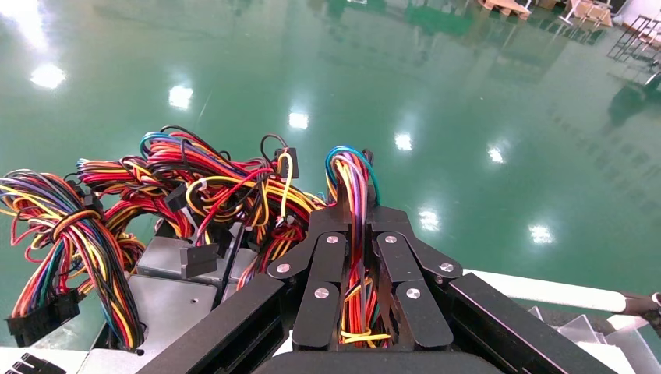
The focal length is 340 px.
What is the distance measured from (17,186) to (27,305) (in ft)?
0.283

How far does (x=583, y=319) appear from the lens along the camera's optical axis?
0.439 metres

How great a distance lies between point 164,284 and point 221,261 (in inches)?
1.66

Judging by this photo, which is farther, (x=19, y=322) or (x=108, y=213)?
(x=108, y=213)

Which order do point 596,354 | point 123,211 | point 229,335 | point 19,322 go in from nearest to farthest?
point 229,335, point 19,322, point 123,211, point 596,354

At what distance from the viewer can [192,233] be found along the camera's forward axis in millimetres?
274

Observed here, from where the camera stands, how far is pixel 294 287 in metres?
0.099

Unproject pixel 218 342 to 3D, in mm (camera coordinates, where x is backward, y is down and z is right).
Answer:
(-74, 33, -25)

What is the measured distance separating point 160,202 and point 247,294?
0.674 ft

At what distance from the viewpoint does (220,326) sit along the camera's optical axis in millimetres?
79

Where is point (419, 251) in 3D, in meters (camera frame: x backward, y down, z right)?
(-0.109, 0.019, 0.028)

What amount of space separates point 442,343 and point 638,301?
0.530 metres

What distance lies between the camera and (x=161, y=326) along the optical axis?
0.224 meters

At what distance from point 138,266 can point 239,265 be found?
71 mm

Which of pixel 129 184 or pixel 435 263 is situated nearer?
pixel 435 263

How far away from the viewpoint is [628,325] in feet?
1.508

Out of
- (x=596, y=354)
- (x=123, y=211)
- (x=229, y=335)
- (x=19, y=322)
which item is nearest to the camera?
(x=229, y=335)

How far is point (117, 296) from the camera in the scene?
0.706 ft

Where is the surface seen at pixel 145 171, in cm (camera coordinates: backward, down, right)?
(-23.7, -1.4, -13.1)

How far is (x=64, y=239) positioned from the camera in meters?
0.223

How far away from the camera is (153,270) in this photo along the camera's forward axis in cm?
24.6

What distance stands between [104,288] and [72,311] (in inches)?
1.68

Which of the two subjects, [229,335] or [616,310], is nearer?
[229,335]
